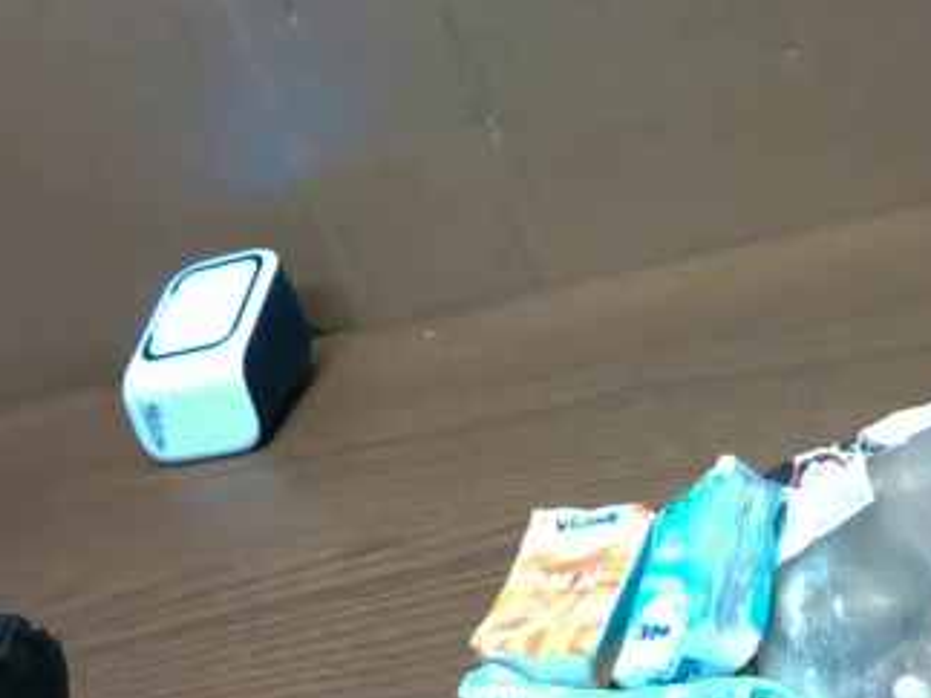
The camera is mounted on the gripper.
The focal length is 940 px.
Suppose the white barcode scanner and the teal packet at (707, 578) were shifted, keeping their distances from the camera, so it looked straight through both. Which would be at the back, the white barcode scanner or the teal packet at (707, 578)?
=> the white barcode scanner
If you average the pixel positions of the white barcode scanner and the teal packet at (707, 578), is the result to the left or right of the white barcode scanner?
=> right
Reading the picture as a north-up map, is the teal packet at (707, 578) further north than the white barcode scanner?
=> no
For a grab at the centre of this view, which way would the grab be too far relative to the white barcode scanner, left or right?
=> right
If y coordinates were measured upward from the bottom edge of the photo, which of the teal packet at (707, 578) or the white barcode scanner would have the larger y?
=> the white barcode scanner
